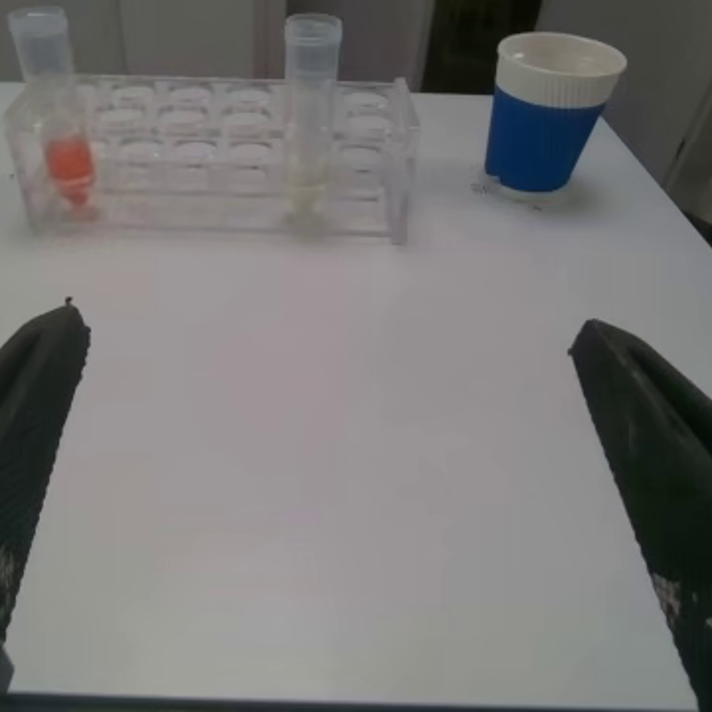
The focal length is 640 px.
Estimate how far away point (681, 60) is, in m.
1.36
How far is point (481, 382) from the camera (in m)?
0.32
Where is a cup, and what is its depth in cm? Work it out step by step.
Pixel: (538, 159)
Opposite edges: (493, 107), (596, 120)
Size in pixels = √((596 − 493)² + (120 − 107)²) = 104 px
Actual size ≈ 6.3 cm
Distance from the camera = focal length × actual size ÷ size in pixels = 640 × 6.3 ÷ 104 = 38.8 cm
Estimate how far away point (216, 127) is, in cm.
37.0
